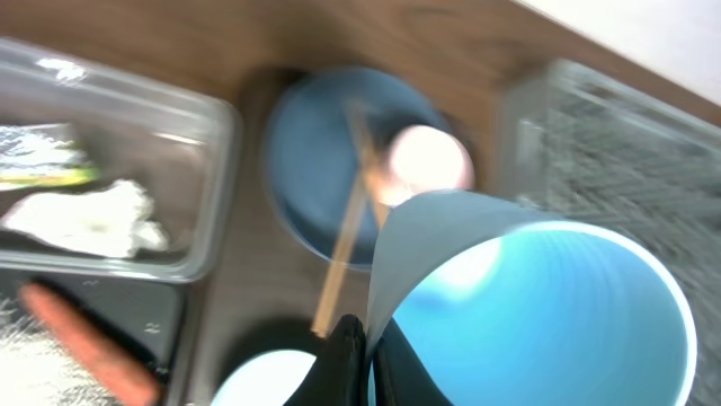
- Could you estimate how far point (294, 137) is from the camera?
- Somewhere near 37.8 centimeters.
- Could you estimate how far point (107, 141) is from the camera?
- Somewhere near 32.0 centimeters.
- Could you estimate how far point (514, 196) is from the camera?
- Somewhere near 44.2 centimeters.
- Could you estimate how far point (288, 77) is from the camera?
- Somewhere near 39.4 centimeters.
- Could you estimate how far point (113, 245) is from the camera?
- Somewhere near 28.0 centimeters.
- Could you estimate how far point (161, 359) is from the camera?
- Somewhere near 31.7 centimeters.
